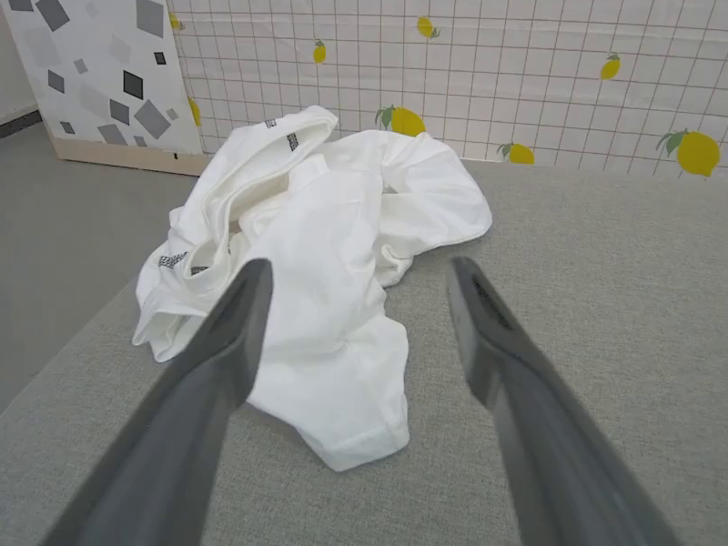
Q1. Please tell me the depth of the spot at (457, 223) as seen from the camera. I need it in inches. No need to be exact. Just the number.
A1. 13

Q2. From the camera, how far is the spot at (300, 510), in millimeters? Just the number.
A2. 217

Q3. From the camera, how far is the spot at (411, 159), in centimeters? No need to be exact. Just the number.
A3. 37

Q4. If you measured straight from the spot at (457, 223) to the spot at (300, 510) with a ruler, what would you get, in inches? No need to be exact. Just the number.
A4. 8

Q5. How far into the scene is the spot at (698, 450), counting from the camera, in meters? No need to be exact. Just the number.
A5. 0.23

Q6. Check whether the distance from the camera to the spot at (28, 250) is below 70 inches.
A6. yes

